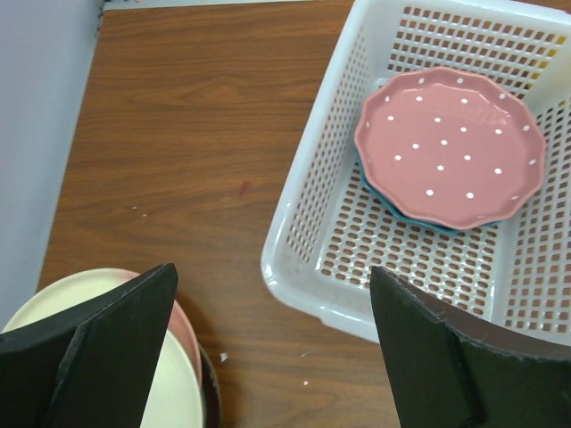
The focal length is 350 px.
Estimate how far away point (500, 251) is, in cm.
36.5
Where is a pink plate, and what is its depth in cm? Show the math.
Pixel: (451, 146)
Edges: (358, 123), (544, 171)
Span in the image = √((544 - 358)² + (171 - 123)²) = 192 px
Actual span ≈ 19.2 cm
Depth = focal length · actual span / span in the image = 350 · 19.2 / 192 = 35.0 cm
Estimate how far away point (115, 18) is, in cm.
51.4
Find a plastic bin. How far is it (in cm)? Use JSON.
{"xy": [504, 272], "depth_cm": 35.4}
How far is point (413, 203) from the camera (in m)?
0.353
